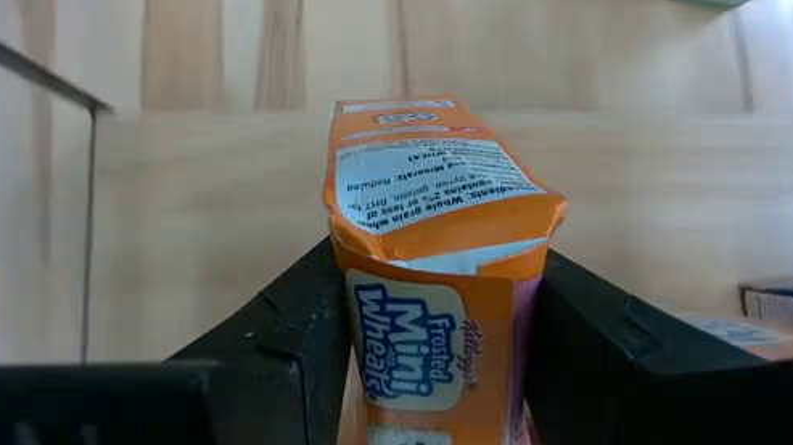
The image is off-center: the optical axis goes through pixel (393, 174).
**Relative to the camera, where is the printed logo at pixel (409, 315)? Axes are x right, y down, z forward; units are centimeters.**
(0.3, 2.2, 8.0)

